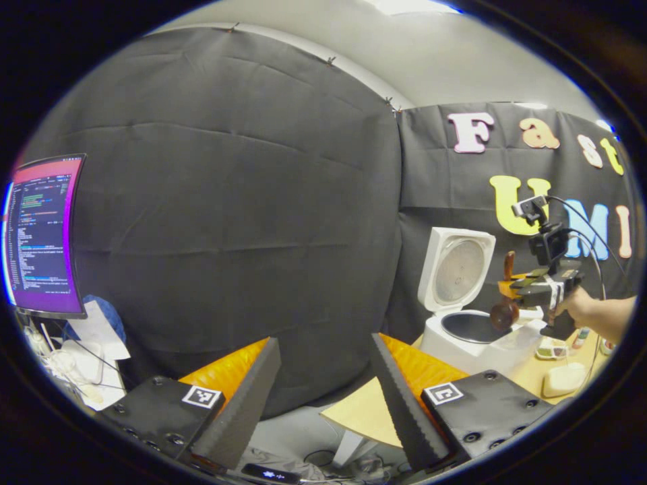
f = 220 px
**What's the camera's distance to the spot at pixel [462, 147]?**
Roughly 95.6 cm.

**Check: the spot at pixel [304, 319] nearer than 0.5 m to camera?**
no

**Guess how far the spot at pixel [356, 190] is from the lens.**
Estimated at 103.1 cm.

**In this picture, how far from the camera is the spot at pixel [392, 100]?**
Around 131.3 cm.

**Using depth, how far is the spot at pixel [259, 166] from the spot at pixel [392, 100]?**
It's about 143.0 cm.

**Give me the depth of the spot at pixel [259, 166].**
I'd estimate 68.1 cm.

